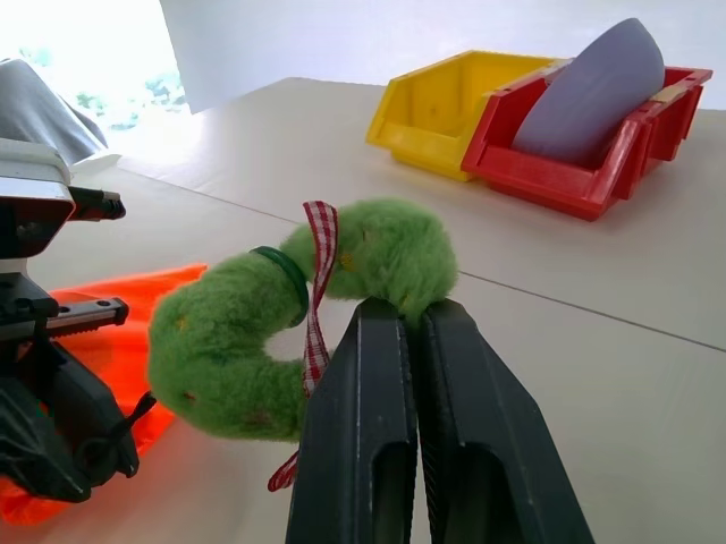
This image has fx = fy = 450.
The surface at [579, 291] and the green fuzzy wreath-shaped ornament at [289, 320] sit about 24 centimeters from each other.
In this image, the depth of the red checked ribbon at [319, 282] is roughly 10 centimeters.
The surface at [385, 348] lies at roughly 8 centimeters from the camera.
The green fuzzy wreath-shaped ornament at [289, 320] appears at a camera distance of 11 centimeters.
Seen from the camera, of the surface at [35, 416] and the surface at [579, 291] the further one is the surface at [579, 291].
From where the picture was taken, the surface at [652, 201] is about 35 centimeters away.
